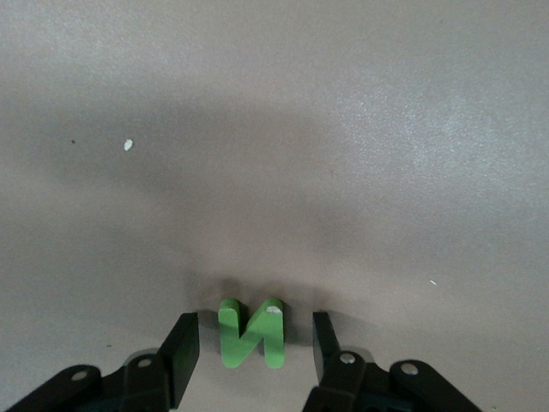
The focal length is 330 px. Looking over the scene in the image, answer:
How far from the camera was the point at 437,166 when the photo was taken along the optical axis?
13.9cm

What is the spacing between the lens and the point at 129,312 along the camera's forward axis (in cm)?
15.9

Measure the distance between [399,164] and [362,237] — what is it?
0.115ft

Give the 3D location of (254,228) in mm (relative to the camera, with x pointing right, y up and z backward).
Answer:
(-10, -9, -148)

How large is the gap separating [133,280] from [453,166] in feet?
0.497

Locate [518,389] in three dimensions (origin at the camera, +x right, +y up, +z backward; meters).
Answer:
(0.117, -0.088, -0.159)

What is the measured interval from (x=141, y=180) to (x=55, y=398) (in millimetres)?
84

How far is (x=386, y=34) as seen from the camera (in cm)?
12.9

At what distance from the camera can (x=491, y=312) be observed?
0.151 m

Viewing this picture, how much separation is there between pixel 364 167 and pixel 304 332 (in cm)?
8.2

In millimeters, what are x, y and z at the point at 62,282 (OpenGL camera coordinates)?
(-103, -36, -157)

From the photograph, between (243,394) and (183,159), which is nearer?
(183,159)

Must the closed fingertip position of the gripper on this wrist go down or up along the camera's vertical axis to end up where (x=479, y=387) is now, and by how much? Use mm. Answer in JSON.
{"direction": "down", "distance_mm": 28}

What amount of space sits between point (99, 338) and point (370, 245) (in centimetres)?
13.8

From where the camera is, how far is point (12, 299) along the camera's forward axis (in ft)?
0.527

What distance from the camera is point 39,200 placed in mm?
149

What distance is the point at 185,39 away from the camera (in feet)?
0.435

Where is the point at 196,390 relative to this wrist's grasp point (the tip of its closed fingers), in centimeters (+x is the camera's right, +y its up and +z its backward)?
(-3.0, -3.3, -0.3)

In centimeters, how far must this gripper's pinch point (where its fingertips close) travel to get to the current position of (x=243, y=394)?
3.5

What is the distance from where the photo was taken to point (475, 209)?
0.465 ft

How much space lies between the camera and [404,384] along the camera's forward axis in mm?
98

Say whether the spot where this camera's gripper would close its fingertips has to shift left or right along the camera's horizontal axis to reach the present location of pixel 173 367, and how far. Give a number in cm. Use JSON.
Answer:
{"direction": "left", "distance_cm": 2.6}

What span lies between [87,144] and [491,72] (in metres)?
0.170

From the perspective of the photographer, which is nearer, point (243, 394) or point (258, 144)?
point (258, 144)
